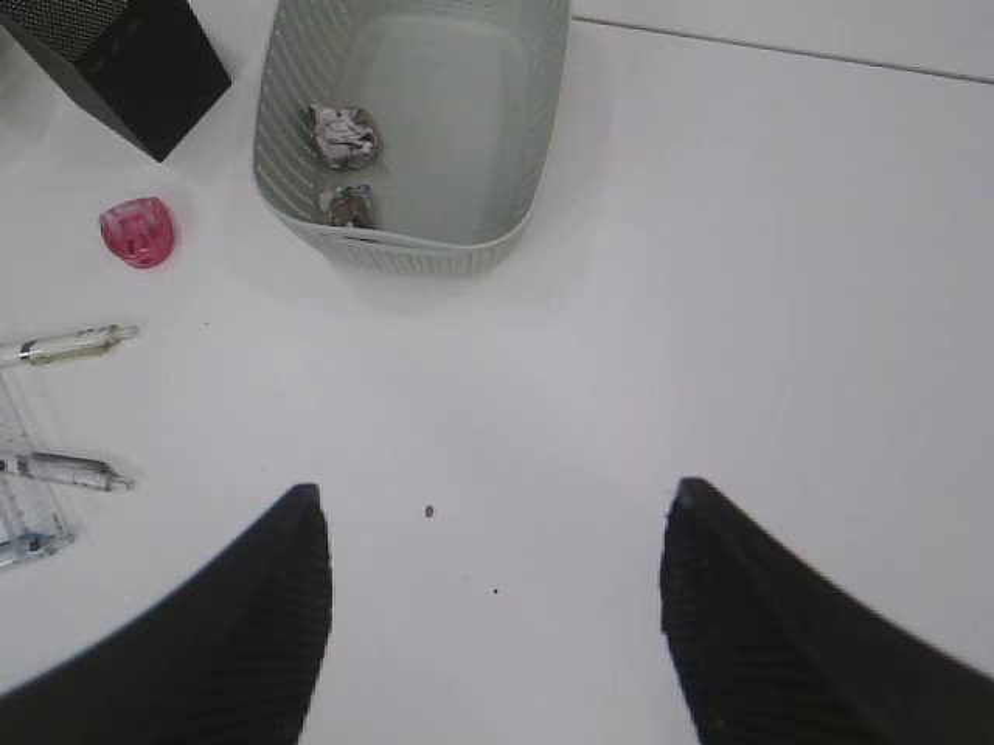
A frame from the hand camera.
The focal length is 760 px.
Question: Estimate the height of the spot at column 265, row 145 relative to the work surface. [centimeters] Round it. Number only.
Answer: 8

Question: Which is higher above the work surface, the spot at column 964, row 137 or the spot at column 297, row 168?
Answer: spot at column 297, row 168

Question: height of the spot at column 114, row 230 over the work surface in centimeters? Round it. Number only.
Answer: 2

